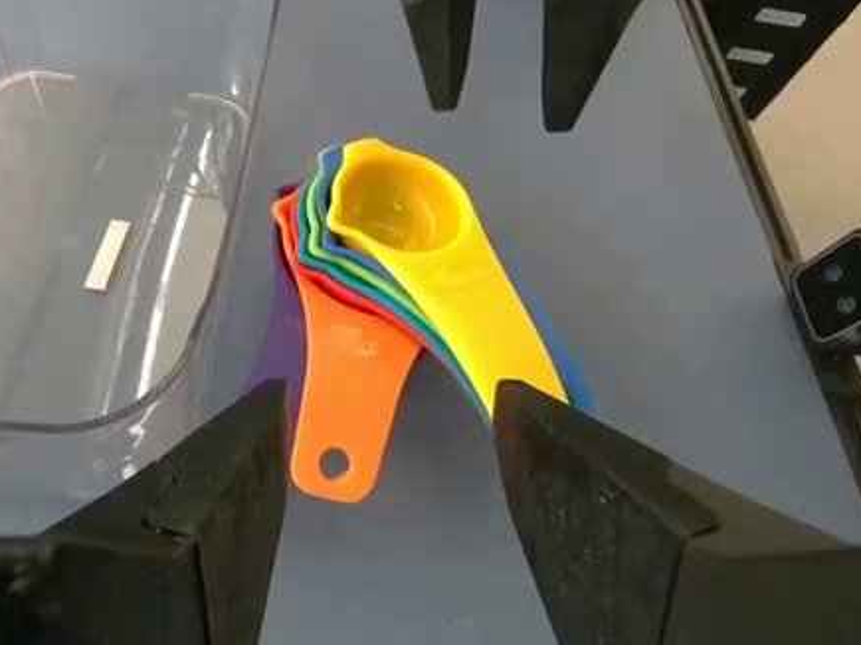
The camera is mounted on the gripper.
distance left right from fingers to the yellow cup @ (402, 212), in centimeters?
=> It comes to 1.5 centimeters to the right.
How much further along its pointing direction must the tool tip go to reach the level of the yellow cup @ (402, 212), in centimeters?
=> Approximately 14.6 centimeters.
